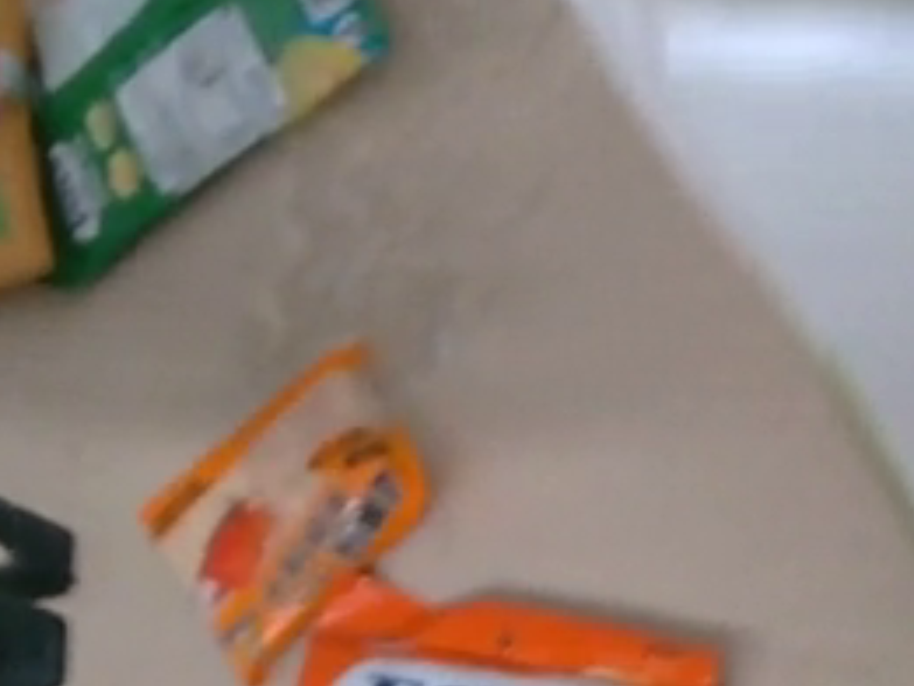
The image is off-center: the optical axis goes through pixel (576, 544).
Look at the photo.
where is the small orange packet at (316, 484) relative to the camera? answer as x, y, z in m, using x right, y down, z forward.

-0.082, -0.019, 0.436

